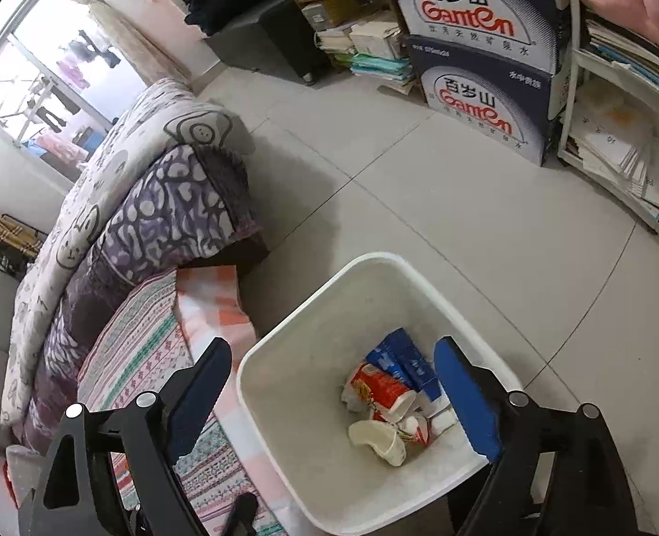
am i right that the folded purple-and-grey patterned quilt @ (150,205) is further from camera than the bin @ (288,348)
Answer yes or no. yes
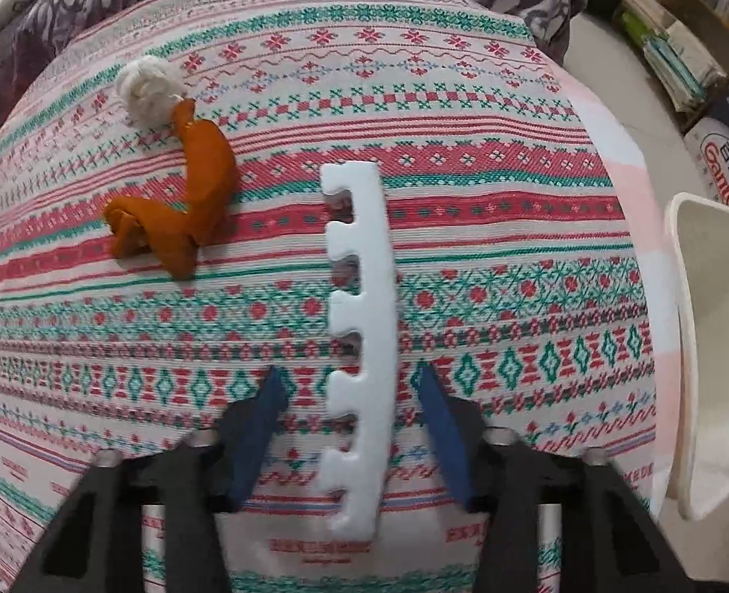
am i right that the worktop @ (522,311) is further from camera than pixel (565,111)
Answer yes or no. no
